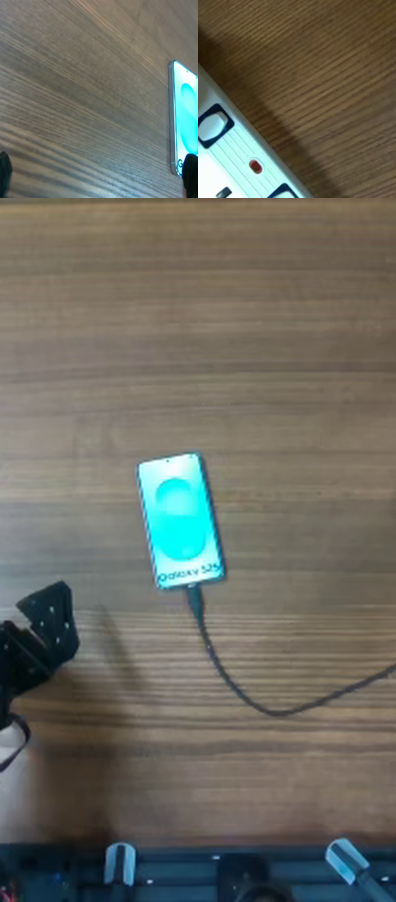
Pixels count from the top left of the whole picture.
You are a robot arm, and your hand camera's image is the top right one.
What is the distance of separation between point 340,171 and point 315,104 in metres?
0.039

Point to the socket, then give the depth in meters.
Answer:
(204, 146), 0.190 meters

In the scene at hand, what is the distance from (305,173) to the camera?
0.704 feet

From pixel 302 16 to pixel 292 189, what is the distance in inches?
3.64

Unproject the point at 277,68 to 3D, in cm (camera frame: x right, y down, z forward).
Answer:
(-1.1, -1.7, 20.9)

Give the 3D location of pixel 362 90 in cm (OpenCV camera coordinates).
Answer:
(3.4, -0.5, 20.8)

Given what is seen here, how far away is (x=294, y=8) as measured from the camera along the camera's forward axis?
0.672 feet

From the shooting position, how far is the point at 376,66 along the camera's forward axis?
0.206 m

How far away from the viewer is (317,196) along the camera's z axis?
216 millimetres

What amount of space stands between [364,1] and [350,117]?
0.062 m

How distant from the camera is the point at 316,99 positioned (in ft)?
0.688

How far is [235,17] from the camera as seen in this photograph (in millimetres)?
207

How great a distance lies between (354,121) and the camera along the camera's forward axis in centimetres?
21.0

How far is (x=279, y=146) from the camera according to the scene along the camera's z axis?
0.214 metres

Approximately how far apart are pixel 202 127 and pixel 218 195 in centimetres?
3.6
